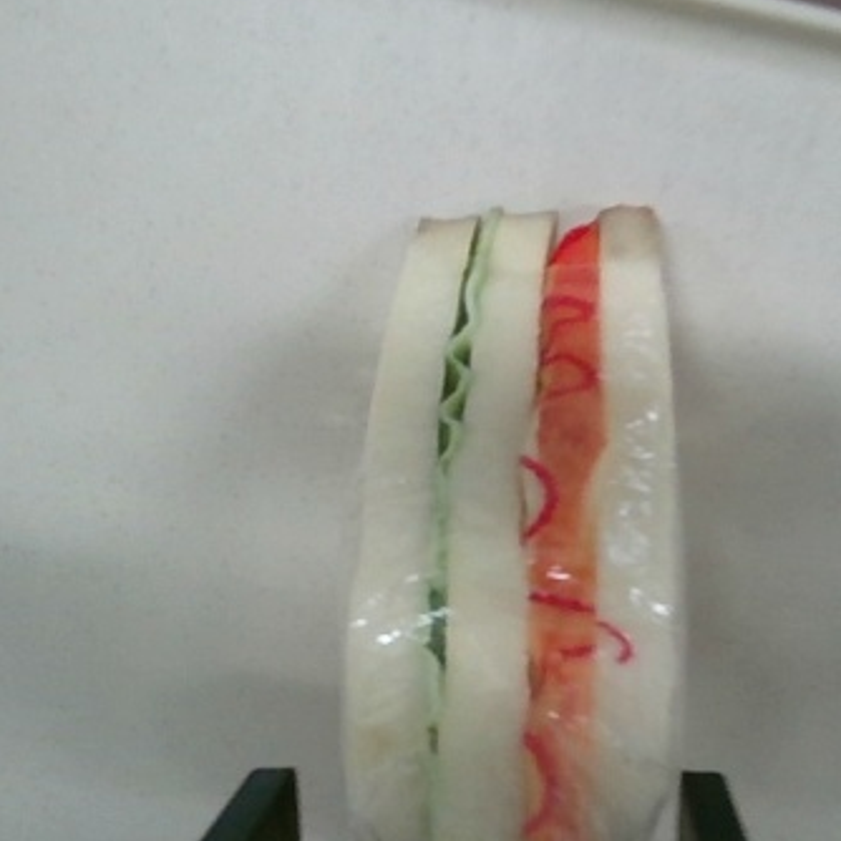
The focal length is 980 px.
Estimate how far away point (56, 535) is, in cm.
20.8
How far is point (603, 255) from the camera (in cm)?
17.7
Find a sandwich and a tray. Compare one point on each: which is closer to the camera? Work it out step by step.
Sandwich: at (522, 587), depth ~ 14.4 cm
Tray: at (59, 383), depth ~ 19.8 cm
Depths: 14.4 < 19.8
Answer: sandwich
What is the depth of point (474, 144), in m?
0.185
